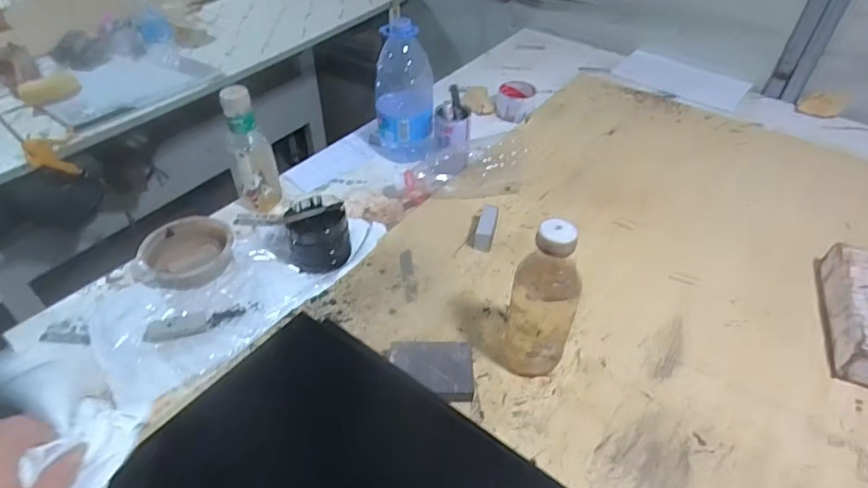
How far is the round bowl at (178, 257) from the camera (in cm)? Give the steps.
Edges: (135, 256), (233, 256)
Real size ≈ 14.2 cm
Apparent size = 233 − 135 = 98 px
Focal length ≈ 510 px
Depth = focal length × real size ÷ apparent size = 510 × 14.2 ÷ 98 = 73.9 cm
